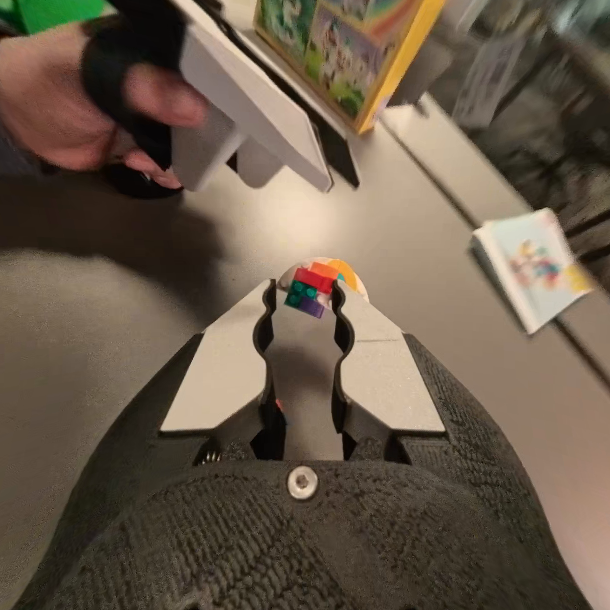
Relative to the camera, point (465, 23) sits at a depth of 3635 mm.
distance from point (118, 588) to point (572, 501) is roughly 326 mm
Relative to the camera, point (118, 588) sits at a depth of 38 mm.
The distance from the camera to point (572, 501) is 212 mm.
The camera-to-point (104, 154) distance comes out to 147 mm.
